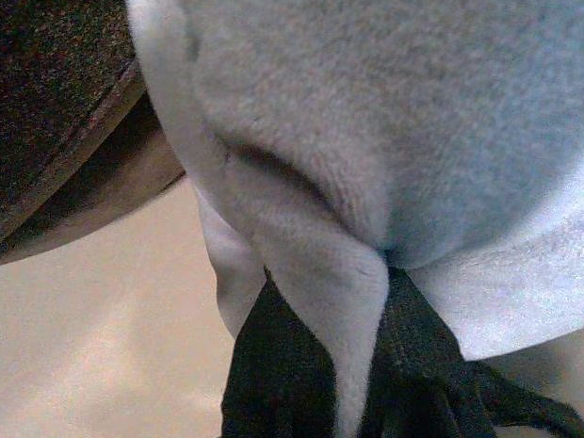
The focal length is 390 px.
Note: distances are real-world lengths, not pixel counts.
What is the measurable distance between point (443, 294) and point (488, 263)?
0.040 ft

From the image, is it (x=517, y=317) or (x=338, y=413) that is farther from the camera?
(x=517, y=317)

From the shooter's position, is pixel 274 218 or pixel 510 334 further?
pixel 510 334

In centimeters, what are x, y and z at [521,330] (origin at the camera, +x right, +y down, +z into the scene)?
(5.9, 2.9, 9.9)

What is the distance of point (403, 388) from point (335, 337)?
0.040 feet

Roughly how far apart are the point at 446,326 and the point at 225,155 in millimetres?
46

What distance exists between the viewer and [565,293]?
9.3cm

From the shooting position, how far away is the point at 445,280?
85 mm

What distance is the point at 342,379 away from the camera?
59 millimetres

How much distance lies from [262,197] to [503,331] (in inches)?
3.05

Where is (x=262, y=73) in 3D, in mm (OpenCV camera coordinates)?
(-4, -21, 56)

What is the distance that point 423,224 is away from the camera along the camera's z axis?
0.202 ft

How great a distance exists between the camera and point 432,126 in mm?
55

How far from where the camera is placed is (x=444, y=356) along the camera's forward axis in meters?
0.060

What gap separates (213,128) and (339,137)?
0.069ft

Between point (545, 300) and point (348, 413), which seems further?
point (545, 300)

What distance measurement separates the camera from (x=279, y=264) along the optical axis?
62 mm

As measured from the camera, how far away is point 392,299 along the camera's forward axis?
6.2cm

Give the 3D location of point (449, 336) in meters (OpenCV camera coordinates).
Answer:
(0.026, 0.020, 0.064)

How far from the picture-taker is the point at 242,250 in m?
0.115
